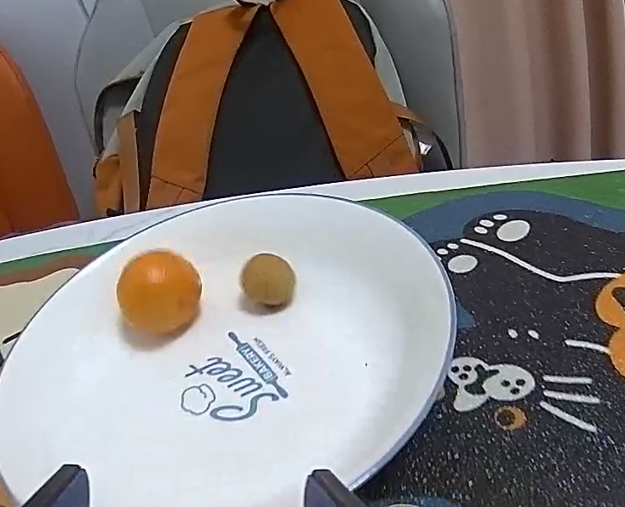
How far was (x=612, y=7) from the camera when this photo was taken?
4.087 ft

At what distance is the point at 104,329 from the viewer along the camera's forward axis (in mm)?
313

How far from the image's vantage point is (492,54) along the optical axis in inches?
54.89

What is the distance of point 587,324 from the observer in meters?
0.273

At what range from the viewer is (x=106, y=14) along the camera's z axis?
748 mm

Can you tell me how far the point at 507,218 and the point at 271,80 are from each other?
0.360 metres

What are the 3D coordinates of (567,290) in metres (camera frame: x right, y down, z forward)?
(0.125, 0.015, 0.292)

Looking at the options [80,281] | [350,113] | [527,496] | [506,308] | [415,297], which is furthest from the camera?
[350,113]

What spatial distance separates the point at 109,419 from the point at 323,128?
400 millimetres

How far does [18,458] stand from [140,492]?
53 millimetres

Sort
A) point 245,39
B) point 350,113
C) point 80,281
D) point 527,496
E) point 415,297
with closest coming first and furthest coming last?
point 527,496 → point 415,297 → point 80,281 → point 350,113 → point 245,39

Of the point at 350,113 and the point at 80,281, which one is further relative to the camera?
the point at 350,113

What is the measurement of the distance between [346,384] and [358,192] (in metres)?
0.163

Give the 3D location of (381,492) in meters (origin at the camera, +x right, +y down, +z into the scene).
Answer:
(0.029, 0.089, 0.229)

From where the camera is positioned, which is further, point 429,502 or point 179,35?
point 179,35

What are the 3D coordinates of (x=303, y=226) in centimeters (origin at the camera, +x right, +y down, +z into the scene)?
(-0.4, -1.4, 32.5)

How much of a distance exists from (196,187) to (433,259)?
0.395m

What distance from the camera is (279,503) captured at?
209 mm

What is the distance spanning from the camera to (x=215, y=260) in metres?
0.336

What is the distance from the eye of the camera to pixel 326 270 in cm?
31.3

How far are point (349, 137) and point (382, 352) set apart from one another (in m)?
0.365

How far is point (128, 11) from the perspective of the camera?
0.746 meters

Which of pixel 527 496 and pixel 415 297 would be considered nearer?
pixel 527 496
